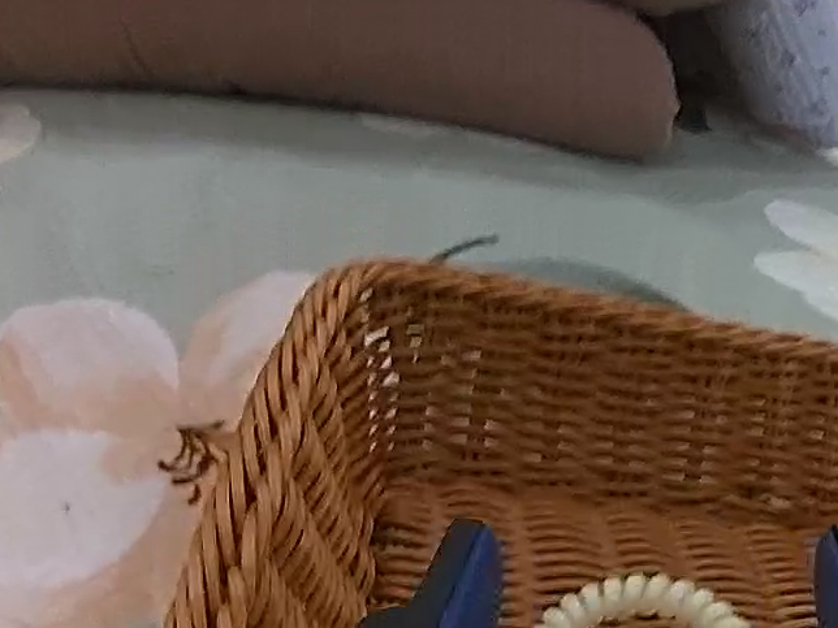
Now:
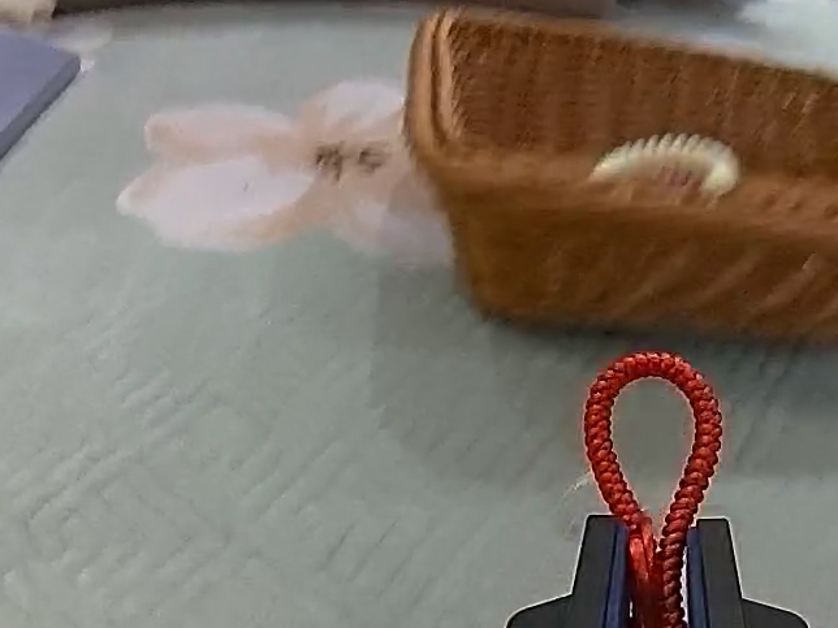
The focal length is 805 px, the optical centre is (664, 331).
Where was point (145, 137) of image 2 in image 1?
out of view
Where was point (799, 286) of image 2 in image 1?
out of view
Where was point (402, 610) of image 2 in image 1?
out of view
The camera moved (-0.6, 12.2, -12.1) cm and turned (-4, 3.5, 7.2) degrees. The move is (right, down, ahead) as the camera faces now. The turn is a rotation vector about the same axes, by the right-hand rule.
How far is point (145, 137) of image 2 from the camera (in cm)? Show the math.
In image 1: out of view, so can't triangulate
Depth by eye: about 32.1 cm
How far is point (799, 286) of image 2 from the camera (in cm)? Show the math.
In image 1: out of view, so can't triangulate
Depth by eye: about 26.0 cm
